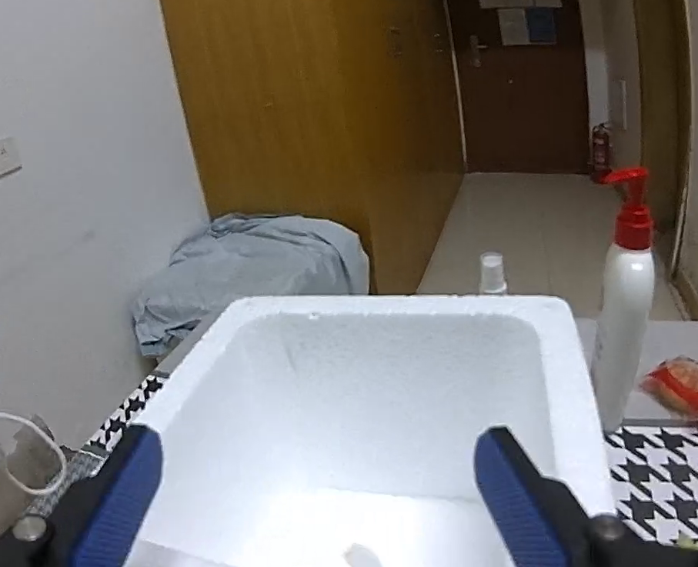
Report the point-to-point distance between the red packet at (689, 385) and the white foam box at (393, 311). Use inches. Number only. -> 11.5
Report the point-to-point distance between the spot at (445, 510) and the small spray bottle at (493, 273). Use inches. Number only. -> 6.8
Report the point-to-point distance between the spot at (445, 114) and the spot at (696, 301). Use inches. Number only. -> 78.0
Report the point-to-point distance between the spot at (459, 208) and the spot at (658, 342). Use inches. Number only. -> 107.8
